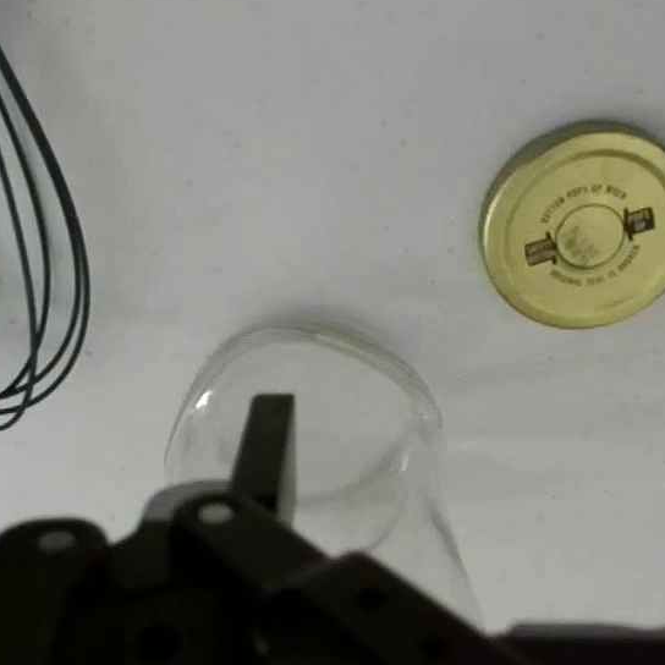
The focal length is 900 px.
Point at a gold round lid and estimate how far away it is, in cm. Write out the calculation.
Pixel: (588, 212)
Edges: (510, 303), (663, 149)
Apparent size = sqrt((663 - 510)**2 + (303 - 149)**2) = 217 px
Real size ~ 6.6 cm
Depth = focal length * real size / apparent size = 900 * 6.6 / 217 = 27.4 cm
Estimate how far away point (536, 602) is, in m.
0.365
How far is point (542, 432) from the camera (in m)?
0.323
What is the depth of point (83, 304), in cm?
27.5
